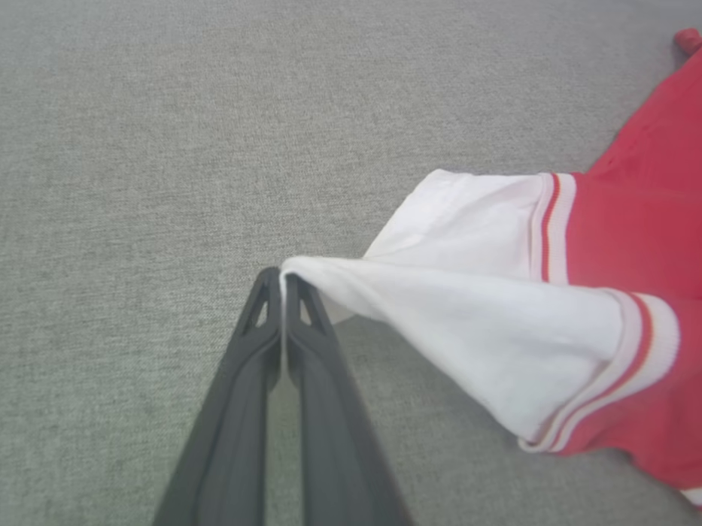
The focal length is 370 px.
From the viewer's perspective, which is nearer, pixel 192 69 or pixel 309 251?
pixel 309 251

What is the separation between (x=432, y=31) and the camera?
0.887 feet

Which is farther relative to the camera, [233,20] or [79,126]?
[233,20]

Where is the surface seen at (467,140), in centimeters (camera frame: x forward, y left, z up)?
(20.8, -6.3, 6.7)

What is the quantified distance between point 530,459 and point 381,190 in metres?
0.12

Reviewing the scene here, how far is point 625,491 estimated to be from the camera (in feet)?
0.46

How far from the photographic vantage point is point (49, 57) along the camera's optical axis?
206 mm

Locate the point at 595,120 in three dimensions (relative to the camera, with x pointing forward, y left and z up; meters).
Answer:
(0.233, -0.145, 0.085)

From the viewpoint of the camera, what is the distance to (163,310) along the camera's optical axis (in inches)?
5.34

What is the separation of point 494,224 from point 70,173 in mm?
198

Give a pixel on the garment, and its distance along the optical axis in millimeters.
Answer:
(645,240), 175 millimeters

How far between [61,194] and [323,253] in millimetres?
126

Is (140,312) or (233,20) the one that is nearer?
(140,312)

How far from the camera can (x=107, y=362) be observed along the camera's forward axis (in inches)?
4.88

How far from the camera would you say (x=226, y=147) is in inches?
7.10

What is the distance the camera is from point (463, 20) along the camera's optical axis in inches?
11.31

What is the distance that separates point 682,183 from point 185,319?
0.828 ft

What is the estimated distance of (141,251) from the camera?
0.14 metres
